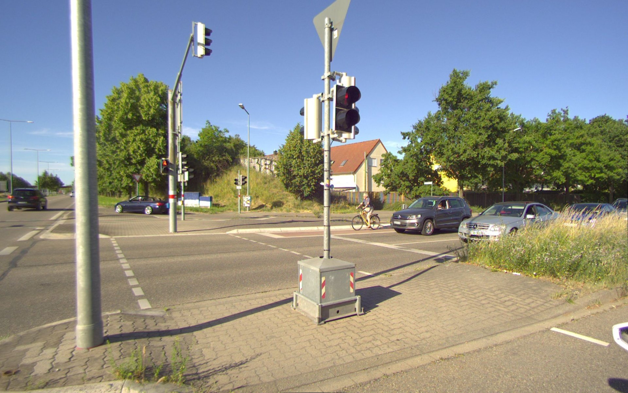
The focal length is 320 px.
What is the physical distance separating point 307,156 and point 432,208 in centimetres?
1530

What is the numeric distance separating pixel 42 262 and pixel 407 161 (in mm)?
33837

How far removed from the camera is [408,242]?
35.6 ft

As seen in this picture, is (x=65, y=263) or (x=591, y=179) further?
(x=591, y=179)

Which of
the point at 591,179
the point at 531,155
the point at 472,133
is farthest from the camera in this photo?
the point at 591,179

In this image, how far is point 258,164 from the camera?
116 ft

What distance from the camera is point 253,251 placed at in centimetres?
881

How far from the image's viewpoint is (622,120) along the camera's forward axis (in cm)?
5564

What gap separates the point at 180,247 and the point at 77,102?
716 cm

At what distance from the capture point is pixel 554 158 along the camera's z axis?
115 feet

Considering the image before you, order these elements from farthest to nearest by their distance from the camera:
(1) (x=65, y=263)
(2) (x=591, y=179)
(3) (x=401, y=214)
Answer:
(2) (x=591, y=179) > (3) (x=401, y=214) > (1) (x=65, y=263)

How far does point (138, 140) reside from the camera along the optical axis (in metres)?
29.8

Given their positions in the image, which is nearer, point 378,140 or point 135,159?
point 135,159

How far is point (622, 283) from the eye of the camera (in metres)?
5.21

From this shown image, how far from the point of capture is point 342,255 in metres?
8.34

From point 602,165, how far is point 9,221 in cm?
5965

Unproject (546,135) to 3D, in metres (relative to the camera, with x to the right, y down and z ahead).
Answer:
(24.12, -6.36, 33.77)

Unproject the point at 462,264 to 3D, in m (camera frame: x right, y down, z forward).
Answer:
(3.10, 1.34, 6.87)

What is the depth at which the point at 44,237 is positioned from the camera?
10.5 m

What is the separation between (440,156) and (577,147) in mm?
26903

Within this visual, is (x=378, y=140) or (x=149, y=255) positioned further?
(x=378, y=140)

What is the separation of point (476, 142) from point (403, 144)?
655 cm

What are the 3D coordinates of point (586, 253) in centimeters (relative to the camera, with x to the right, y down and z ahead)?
(472, 91, 563)
